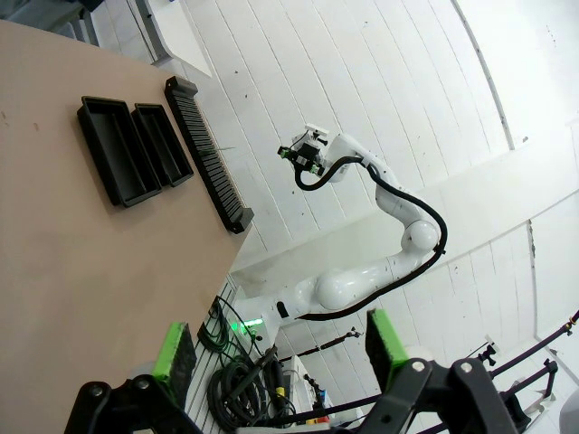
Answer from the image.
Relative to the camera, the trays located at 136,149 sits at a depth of 0.54 metres.
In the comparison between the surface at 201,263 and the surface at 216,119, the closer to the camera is the surface at 201,263.
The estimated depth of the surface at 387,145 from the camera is 1.99 metres.
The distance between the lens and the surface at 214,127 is 2.05 metres.
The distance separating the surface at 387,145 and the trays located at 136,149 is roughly 1.75 metres.
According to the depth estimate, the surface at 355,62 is 1.88 metres from the camera.
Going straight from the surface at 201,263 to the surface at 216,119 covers 1.58 metres.
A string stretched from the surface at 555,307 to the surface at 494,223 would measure 1.22 metres.
